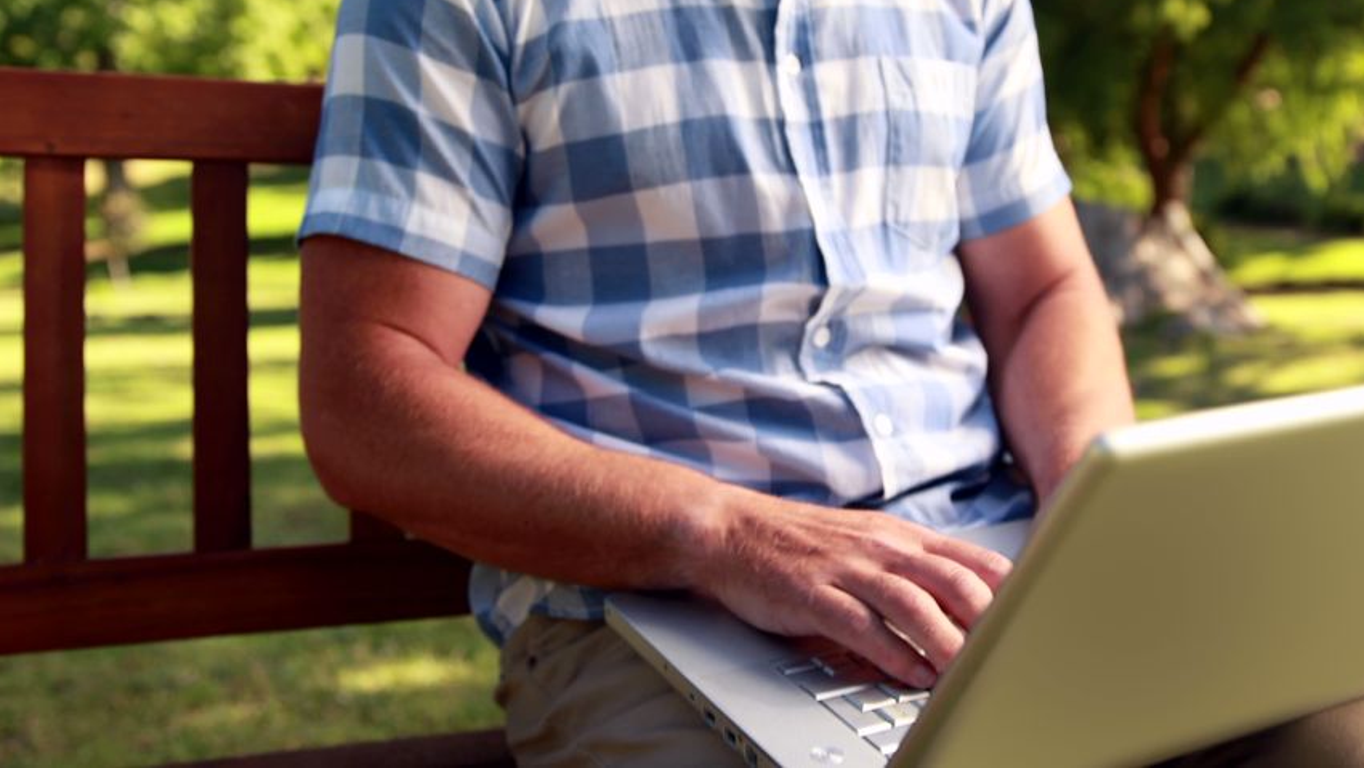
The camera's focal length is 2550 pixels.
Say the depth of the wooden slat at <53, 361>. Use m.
1.827 m
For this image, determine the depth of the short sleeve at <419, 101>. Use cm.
166.6 cm
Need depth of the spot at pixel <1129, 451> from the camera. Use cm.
111.0 cm
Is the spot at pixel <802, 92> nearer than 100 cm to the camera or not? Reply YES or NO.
NO
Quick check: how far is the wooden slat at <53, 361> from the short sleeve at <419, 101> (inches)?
14.6 in
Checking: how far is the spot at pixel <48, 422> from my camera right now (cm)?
183.0 cm
